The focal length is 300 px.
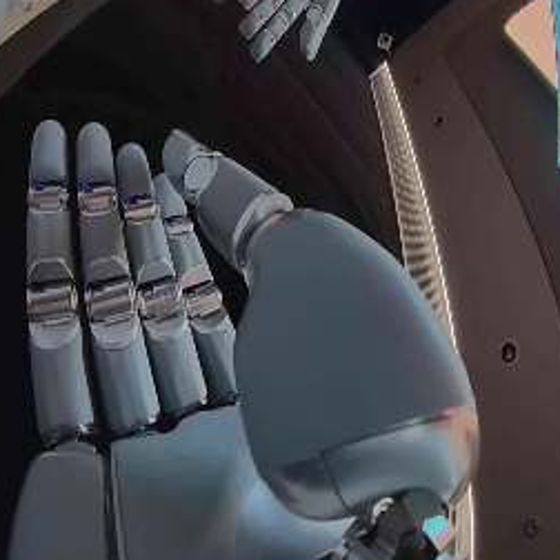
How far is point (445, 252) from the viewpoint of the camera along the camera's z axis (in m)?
1.613

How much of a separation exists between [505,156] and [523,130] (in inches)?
7.62

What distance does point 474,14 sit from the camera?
185.2 cm

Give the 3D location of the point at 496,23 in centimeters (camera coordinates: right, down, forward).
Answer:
(176.7, -154.6, 165.5)

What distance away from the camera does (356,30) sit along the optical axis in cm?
248.9

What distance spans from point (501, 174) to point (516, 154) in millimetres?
142

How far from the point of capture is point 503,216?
139.0cm

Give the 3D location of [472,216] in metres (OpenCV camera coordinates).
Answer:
(1.127, -0.264, 1.538)

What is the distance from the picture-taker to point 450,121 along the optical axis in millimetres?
1817

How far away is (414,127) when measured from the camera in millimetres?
2045

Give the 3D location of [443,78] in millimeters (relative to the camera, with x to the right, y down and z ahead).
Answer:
(1326, -1232, 1959)

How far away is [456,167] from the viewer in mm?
1698

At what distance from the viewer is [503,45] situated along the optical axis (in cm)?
157.9

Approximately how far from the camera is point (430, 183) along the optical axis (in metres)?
1.819
